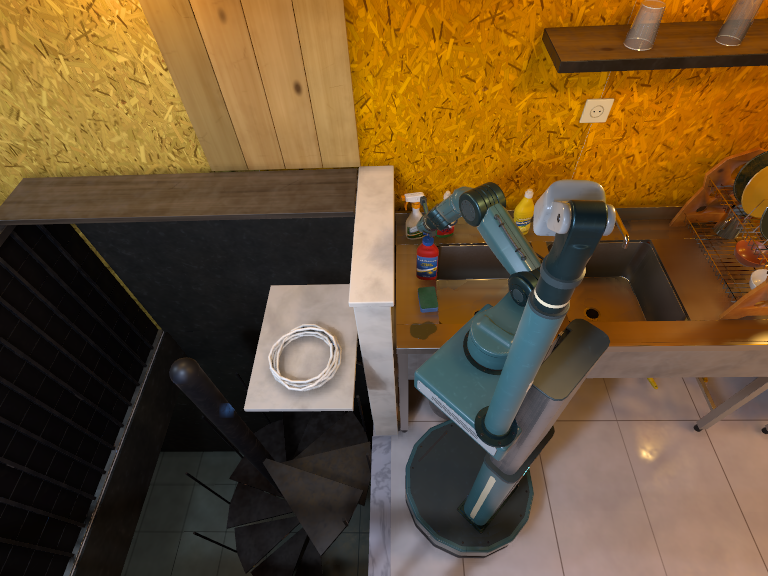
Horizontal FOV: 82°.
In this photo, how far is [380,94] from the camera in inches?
57.36

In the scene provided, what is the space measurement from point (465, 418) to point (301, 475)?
5.273 ft

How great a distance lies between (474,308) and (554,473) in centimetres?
88.9

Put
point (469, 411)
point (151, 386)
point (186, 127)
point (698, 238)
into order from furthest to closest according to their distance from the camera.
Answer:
point (151, 386)
point (698, 238)
point (186, 127)
point (469, 411)

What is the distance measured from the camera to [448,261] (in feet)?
6.244

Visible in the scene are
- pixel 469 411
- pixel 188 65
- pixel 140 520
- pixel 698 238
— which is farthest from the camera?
pixel 140 520

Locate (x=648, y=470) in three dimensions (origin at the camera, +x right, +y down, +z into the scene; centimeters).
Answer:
(123.0, 84.8, 203.6)

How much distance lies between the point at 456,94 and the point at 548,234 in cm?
108.0

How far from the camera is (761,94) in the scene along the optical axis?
144.0 centimetres

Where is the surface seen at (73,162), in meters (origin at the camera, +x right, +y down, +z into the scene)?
(-1.197, -0.484, 1.688)

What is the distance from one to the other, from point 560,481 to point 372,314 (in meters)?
1.357

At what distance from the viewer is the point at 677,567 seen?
1802mm

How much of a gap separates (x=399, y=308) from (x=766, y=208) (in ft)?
4.007

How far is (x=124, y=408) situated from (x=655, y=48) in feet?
8.849

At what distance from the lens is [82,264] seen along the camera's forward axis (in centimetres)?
201.5

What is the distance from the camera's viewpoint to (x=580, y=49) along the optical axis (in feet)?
3.925

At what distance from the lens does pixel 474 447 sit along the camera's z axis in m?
1.898

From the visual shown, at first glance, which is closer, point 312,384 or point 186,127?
point 312,384

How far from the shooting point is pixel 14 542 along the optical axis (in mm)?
1624

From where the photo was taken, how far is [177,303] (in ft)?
7.874

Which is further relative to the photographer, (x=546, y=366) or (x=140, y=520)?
(x=140, y=520)

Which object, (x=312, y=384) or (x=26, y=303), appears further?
(x=26, y=303)

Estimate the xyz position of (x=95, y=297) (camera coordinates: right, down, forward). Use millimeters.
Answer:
(-1381, 45, 2097)
